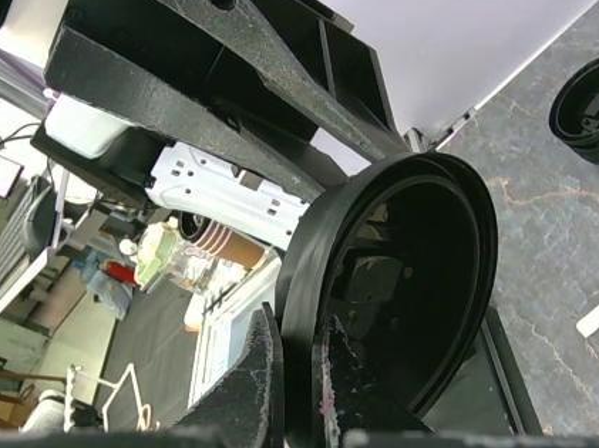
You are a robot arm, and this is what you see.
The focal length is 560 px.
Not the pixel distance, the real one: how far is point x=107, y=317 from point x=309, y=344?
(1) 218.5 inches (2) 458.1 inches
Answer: (1)
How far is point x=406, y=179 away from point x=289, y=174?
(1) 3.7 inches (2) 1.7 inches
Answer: (2)
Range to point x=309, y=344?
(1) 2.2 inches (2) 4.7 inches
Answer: (2)
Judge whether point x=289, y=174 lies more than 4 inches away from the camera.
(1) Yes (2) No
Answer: (1)
